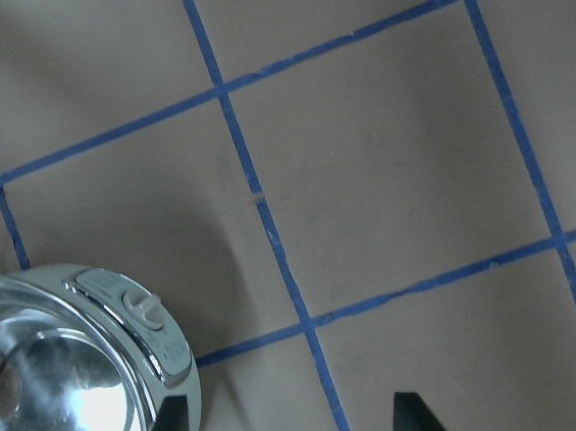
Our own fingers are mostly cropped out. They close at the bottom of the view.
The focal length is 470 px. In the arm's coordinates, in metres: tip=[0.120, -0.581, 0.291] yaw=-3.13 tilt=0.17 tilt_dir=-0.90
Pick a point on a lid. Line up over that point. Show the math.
Lid: pixel (17, 359)
Spot straight below the gripper: (300, 311)
Offset right in the image ≈ -0.253 m
Offset up in the image ≈ -0.034 m
Image right, in the arm's axes = (cos(yaw), sin(yaw)) = (cos(-3.13), sin(-3.13)) = (-1.000, -0.012)
Image up, in the arm's axes = (-sin(yaw), cos(yaw)) = (0.012, -1.000)
Move = offset right × image right + offset up × image up = -0.253 × (-1.000, -0.012) + (-0.034) × (0.012, -1.000) = (0.253, 0.037) m
New position = tip + move = (0.120, -0.581) + (0.253, 0.037) = (0.373, -0.544) m
Distance to move = √(0.253² + 0.037²) = 0.256 m
Already lined up (within 0.02 m)? 0.256 ≥ 0.02, so no
